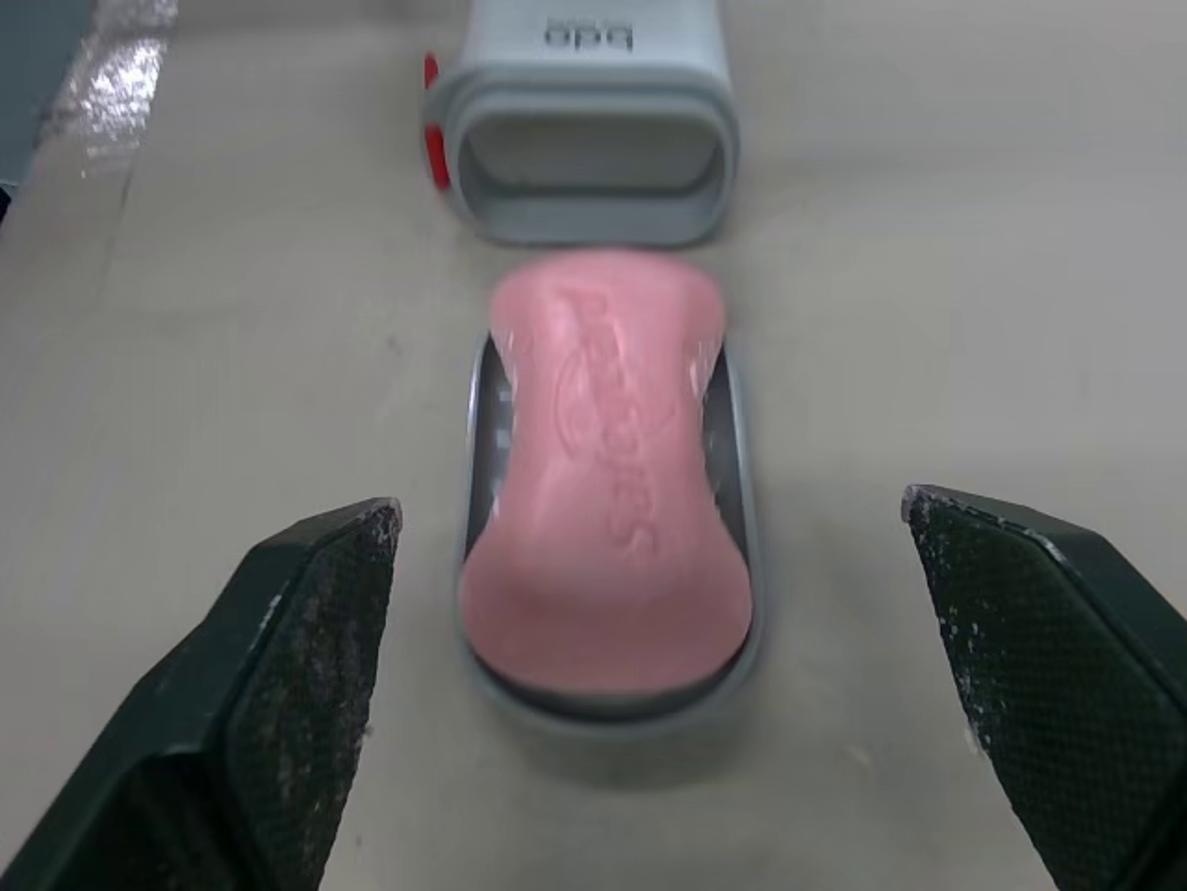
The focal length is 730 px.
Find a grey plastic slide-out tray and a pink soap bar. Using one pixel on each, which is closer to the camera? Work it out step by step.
Grey plastic slide-out tray: pixel (727, 464), depth ≈ 14.3 cm
Pink soap bar: pixel (607, 580), depth ≈ 10.8 cm
Comparison: 10.8 < 14.3
Closer: pink soap bar
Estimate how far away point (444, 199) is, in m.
0.196
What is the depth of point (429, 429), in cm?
15.9
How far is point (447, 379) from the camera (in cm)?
16.6
